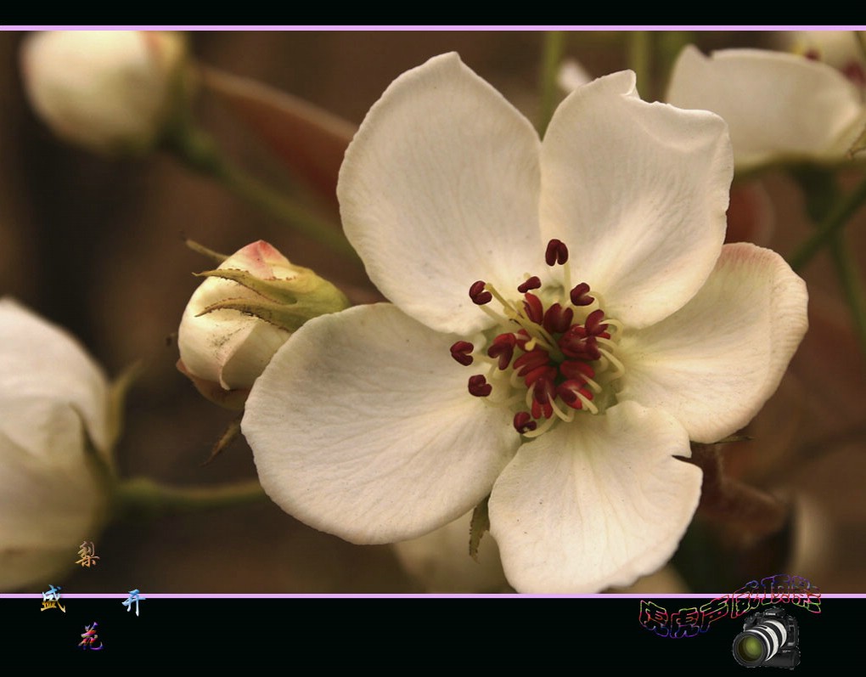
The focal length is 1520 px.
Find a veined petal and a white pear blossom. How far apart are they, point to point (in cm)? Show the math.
Veined petal: pixel (443, 194), depth ~ 9.1 cm
White pear blossom: pixel (528, 331), depth ~ 9.1 cm
Gap in the image plane ~ 1.0 cm
Depth gap = 9.1 - 9.1 = 0.0 cm
Total distance = sqrt(gap in the image plane**2 + depth gap**2) = sqrt(1.0**2 + 0.0**2) = 1.0 cm
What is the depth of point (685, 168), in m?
0.085
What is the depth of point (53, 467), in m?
0.102
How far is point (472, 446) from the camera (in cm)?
9.0
